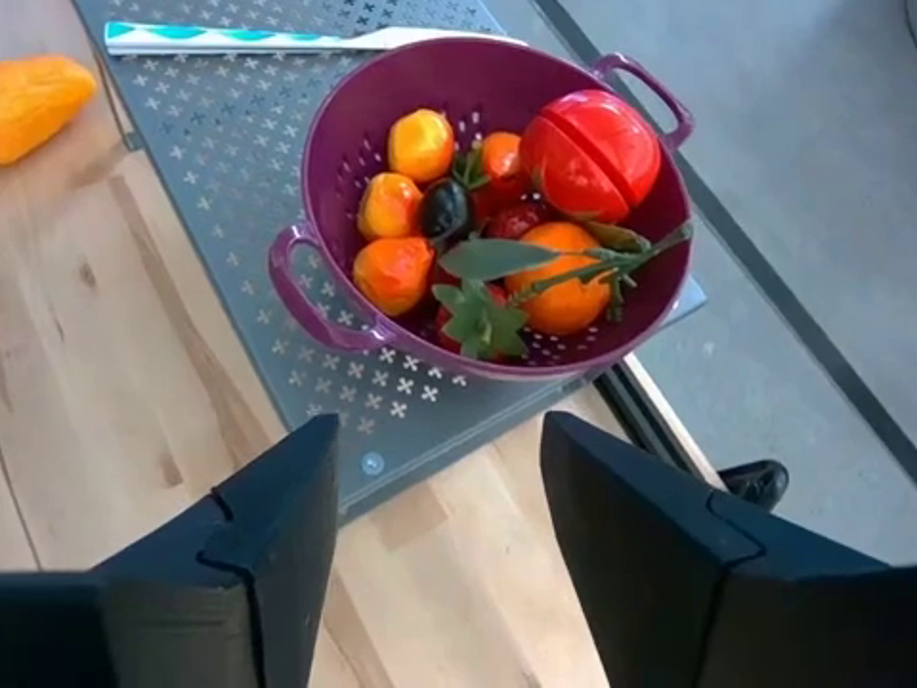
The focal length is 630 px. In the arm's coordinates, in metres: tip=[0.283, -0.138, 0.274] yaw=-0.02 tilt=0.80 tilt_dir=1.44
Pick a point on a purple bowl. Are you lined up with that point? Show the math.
Purple bowl: pixel (482, 79)
Spot straight below the gripper: (355, 576)
Error right in the image ≈ 0.037 m
Error up in the image ≈ 0.191 m
Image right, in the arm's axes = (cos(yaw), sin(yaw)) = (cos(-0.02), sin(-0.02)) = (1.000, -0.020)
Image up, in the arm's axes = (-sin(yaw), cos(yaw)) = (0.020, 1.000)
Move = error right × image right + error up × image up = 0.037 × (1.000, -0.020) + 0.191 × (0.020, 1.000) = (0.041, 0.190) m
Goal = tip + move = (0.283, -0.138) + (0.041, 0.190) = (0.324, 0.052) m
Length of the move = √(0.041² + 0.190²) = 0.194 m
Lined up (within 0.02 m)? 0.194 ≥ 0.02, so no
